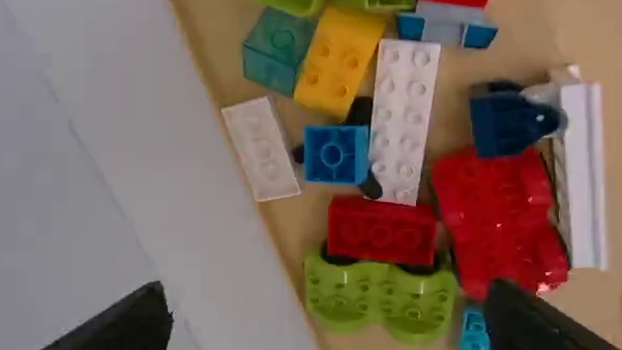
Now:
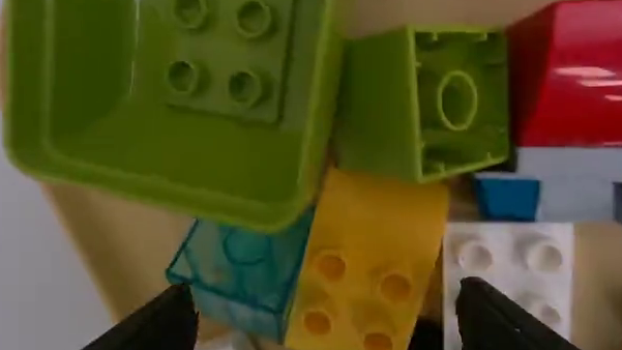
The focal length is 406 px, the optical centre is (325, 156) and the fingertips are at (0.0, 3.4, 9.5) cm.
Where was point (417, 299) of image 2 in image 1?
[361, 69]
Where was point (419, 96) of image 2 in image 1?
out of view
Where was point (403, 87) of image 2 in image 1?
out of view
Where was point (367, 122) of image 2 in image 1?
out of view
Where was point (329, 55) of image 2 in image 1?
out of view
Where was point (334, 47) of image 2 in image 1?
out of view
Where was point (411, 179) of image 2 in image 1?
[363, 7]
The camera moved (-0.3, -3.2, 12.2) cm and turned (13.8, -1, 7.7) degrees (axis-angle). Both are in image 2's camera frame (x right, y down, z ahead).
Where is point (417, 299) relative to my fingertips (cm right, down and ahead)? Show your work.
Match in image 1: (361, 69)
Lens distortion: small
Corrected for the turn = (361, 69) rotated by (-13.8, 1, -7.7) degrees = (362, 163)
Shift in y = 163 − 299 = -136 px
Pixels from centre = 163 − 156 = 7 px
Depth = (focal length × move down − pixels from centre × move ahead) ÷ shift = (406 × (-3.2) − 7 × 12.2) ÷ (-136) = (-1299.2 − 85.4) ÷ (-136) = -1384.6 ÷ (-136) = 10.2 cm
Right of the camera = (x − centre x) × depth ÷ focal length = (417 − 325) × 10.2 ÷ 406 = 2.3 cm
Down from the camera = (y − centre y) × depth ÷ focal length = (299 − 156) × 10.2 ÷ 406 = 3.6 cm
Offset = (right, down, depth) − fingertips = (2.3, 3.6, 10.2) − (0.0, 3.4, 9.5) = (2.3, 0.2, 0.7) cm
If I closed now, would that point be between the fingertips? maybe
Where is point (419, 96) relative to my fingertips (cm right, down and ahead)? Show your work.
Match in image 1: out of view, so can't triangulate
Depth ≈ 8.9 cm
Right of the camera = (x − centre x) × depth ÷ focal length = (419 − 325) × 8.9 ÷ 406 = 2.1 cm
Down from the camera = (y − centre y) × depth ÷ focal length = (96 − 156) × 8.9 ÷ 406 = -1.3 cm
Offset = (right, down, depth) − fingertips = (2.1, -1.3, 8.9) − (0.0, 3.4, 9.5) = (2.1, -4.7, -0.6) cm
If I closed now, would that point be between the fingertips? no
